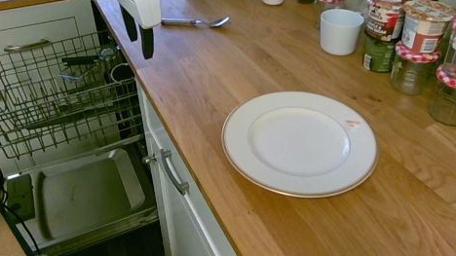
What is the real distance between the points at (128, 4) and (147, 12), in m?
0.080
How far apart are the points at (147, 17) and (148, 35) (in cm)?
7.7
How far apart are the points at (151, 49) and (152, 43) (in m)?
0.015
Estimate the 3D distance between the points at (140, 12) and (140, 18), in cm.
1.4
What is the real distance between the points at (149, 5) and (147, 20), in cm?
2.9
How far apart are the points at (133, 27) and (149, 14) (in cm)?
16.9
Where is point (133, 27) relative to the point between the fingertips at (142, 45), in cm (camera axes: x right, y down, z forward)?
-2.3, -4.0, 1.2
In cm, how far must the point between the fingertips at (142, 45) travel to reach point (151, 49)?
5.1
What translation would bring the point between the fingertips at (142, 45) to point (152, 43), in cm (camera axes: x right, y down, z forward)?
3.3, 0.0, -5.0
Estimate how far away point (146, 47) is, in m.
0.768
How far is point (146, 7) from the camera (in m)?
0.670
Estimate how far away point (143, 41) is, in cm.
75.3
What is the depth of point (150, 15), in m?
0.680
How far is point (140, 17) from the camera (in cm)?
67.4
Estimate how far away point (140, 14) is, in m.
0.671
